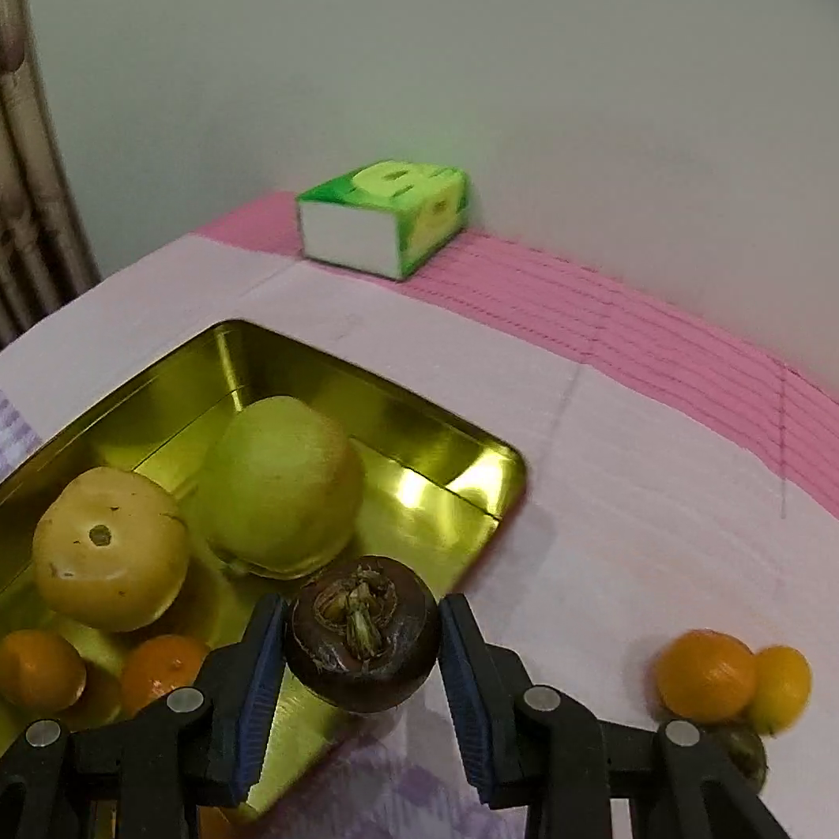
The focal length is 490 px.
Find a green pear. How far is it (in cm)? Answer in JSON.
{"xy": [281, 492], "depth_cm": 16.1}
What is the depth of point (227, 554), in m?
0.17
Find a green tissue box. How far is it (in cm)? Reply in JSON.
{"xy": [388, 216], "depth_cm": 31.1}
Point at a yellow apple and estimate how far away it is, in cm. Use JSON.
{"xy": [111, 547], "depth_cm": 16.4}
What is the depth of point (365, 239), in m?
0.34
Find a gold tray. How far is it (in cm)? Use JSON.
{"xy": [443, 453], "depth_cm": 20.4}
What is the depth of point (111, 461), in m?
0.22
